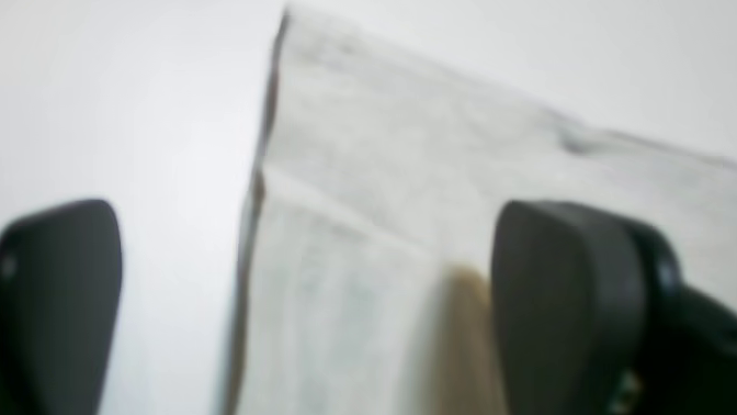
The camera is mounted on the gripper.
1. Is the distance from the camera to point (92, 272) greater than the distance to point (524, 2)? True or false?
false
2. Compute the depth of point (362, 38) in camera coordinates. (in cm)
15.0 cm
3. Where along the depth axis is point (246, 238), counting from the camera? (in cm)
12.6 cm
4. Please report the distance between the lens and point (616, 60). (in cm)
17.0 cm
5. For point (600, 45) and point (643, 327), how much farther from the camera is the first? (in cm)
9.6 cm
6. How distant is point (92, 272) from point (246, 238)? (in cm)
4.1 cm
